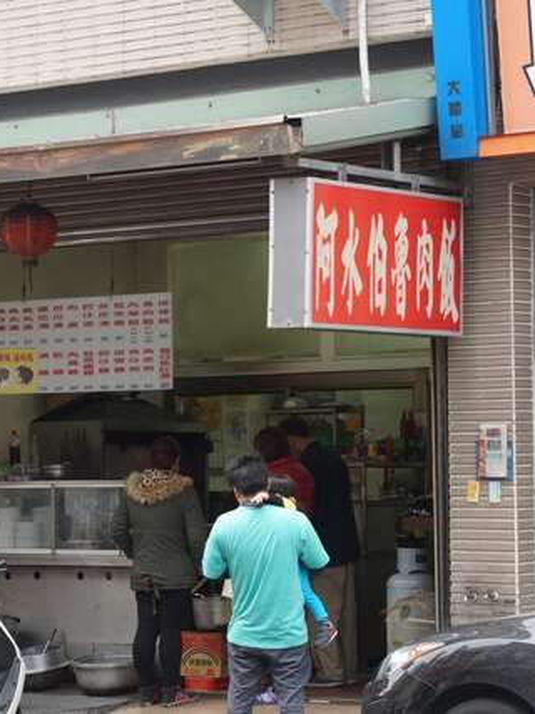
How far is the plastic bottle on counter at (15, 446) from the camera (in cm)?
1388.3
